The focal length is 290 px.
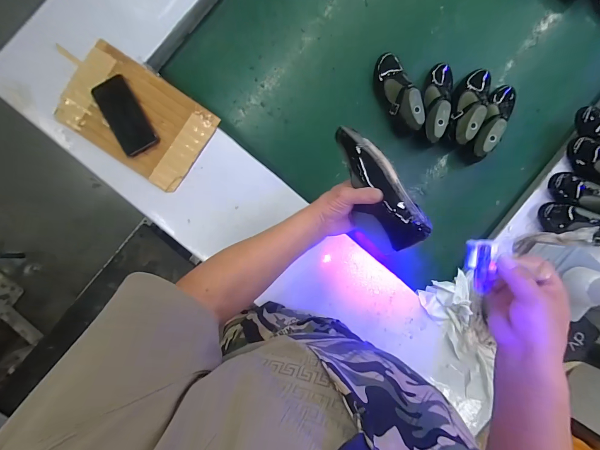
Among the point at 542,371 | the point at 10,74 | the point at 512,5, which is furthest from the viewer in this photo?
the point at 512,5

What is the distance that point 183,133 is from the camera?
633 mm

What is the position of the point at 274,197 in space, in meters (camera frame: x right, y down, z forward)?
(-0.058, -0.061, 0.657)

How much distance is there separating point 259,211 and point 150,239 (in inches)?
27.02

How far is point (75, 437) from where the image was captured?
0.15 metres

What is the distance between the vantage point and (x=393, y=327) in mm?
663

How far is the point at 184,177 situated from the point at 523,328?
24.76 inches

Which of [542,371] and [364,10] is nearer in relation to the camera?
[542,371]

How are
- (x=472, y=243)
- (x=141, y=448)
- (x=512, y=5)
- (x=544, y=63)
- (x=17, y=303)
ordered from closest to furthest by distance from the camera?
(x=141, y=448) → (x=472, y=243) → (x=544, y=63) → (x=512, y=5) → (x=17, y=303)

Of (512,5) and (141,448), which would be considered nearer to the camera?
(141,448)

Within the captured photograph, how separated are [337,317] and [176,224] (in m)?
0.41

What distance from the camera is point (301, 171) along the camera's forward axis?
2.399 ft

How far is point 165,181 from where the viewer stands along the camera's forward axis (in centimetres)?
63.0

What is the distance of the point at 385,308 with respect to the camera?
25.95 inches

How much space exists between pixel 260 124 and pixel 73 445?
650 mm

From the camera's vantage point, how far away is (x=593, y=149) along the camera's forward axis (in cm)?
65.5

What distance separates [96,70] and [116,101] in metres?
0.08

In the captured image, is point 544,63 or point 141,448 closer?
point 141,448

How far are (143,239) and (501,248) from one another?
1.13 meters

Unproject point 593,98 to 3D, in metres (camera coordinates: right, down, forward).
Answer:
(0.735, -0.317, 0.755)

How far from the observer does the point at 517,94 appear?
2.386 feet

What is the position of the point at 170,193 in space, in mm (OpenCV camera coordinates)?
(-284, -68, 636)

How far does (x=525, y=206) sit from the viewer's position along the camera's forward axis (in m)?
0.69
